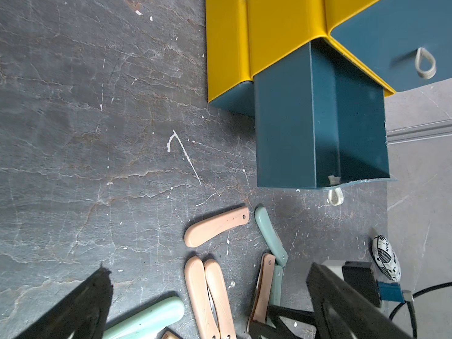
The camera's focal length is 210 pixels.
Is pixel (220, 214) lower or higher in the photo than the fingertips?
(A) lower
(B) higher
B
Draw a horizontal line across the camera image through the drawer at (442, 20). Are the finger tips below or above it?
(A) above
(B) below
B
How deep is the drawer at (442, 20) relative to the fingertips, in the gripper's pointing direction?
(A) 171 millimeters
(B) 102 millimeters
B
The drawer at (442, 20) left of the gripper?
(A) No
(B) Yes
A
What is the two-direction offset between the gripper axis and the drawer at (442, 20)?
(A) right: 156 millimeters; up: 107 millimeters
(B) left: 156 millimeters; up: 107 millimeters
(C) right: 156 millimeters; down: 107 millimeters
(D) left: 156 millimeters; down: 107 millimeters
A
